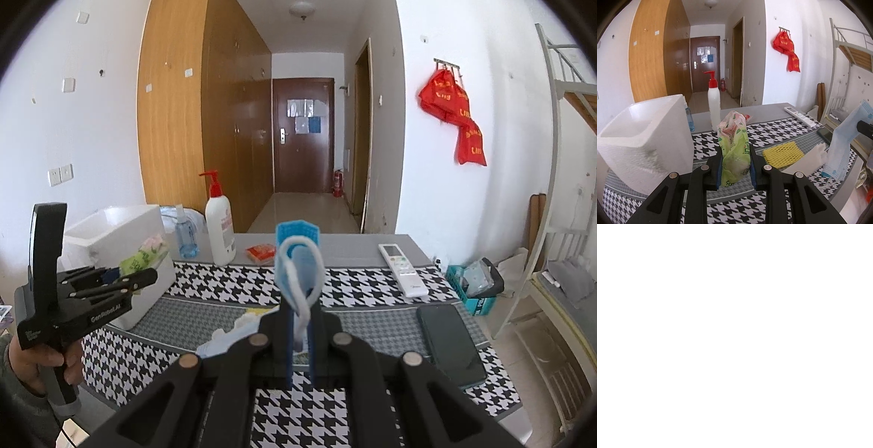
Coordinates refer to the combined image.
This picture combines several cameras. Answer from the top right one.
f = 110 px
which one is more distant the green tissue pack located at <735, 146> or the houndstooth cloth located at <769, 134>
the houndstooth cloth

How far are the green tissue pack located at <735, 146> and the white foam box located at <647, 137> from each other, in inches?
3.7 inches

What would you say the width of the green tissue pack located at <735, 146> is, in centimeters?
2.8 centimeters

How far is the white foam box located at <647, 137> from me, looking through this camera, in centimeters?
8.0 centimeters

